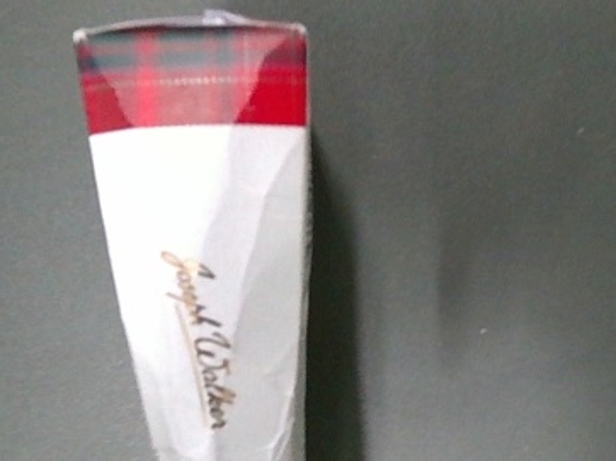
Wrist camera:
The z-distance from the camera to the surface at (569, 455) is 8.6 inches.
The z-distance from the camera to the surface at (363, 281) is 8.6 inches.
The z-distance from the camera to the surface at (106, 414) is 8.7 inches.
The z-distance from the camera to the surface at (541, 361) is 8.6 inches.
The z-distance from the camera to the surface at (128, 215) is 4.5 inches.
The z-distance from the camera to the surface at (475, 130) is 8.5 inches.
